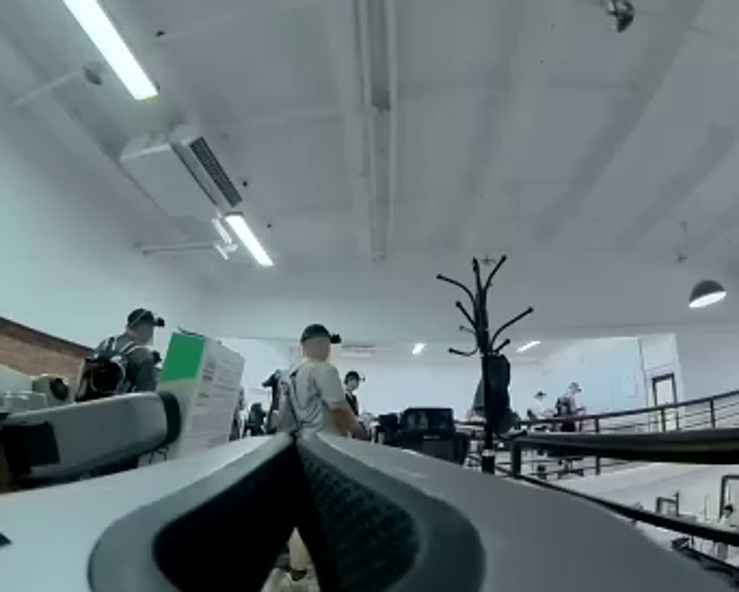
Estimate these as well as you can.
what depth is pixel (545, 85) at -> 2.84 m.
Estimate depth: pixel (593, 288). -> 5.70 m.
Depth to pixel (547, 154), please. -> 3.74 m.
i need the depth for pixel (310, 27) -> 2.14 m.
